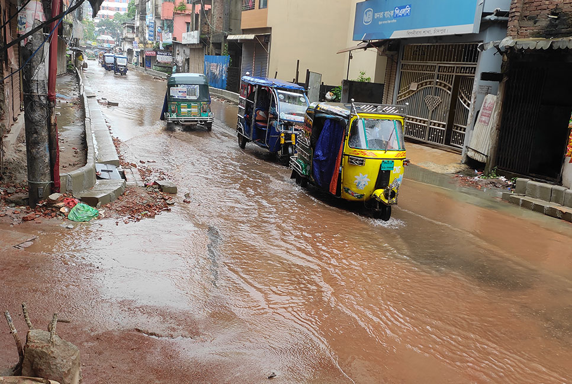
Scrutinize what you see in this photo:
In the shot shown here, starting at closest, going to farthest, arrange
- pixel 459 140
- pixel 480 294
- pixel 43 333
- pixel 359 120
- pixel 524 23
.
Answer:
pixel 43 333, pixel 480 294, pixel 359 120, pixel 524 23, pixel 459 140

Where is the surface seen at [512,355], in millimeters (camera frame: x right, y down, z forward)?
(2280, 1648, 4930)

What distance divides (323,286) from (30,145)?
5091mm

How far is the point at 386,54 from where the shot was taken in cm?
1884

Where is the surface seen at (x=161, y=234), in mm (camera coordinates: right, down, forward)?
(-1916, 663, 7562)

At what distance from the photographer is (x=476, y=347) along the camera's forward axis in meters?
5.05

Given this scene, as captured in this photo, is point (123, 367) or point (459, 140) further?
point (459, 140)

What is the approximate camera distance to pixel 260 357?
4512mm

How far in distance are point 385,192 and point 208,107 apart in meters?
11.6

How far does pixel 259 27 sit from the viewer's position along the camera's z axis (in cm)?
3139

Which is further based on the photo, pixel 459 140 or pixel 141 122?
pixel 141 122

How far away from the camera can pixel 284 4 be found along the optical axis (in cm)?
2922

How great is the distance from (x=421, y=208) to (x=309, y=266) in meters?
4.37

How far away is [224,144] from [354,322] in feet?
40.7

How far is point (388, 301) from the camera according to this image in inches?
234

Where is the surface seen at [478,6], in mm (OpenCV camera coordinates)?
(5432, -5231, 13844)

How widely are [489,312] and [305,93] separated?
10319 mm

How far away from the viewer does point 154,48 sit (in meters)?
72.1

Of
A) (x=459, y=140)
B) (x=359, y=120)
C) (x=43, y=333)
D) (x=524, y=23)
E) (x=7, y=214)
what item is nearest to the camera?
(x=43, y=333)

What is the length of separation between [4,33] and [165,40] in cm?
5692

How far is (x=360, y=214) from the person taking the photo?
31.7 feet

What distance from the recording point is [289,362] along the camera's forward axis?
4.50 m
